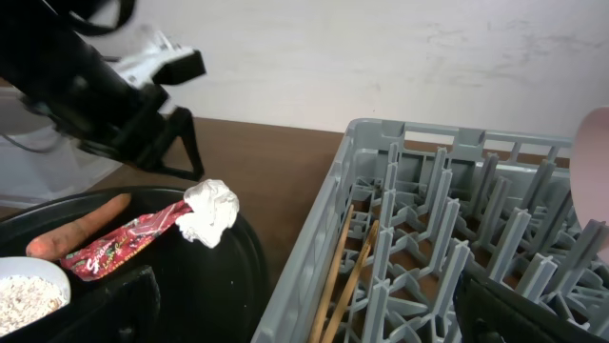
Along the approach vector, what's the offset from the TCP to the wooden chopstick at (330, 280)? 13.8 centimetres
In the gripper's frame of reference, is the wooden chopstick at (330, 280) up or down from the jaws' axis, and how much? down 13.3 centimetres
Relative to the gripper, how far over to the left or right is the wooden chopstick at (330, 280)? right 2.5 centimetres
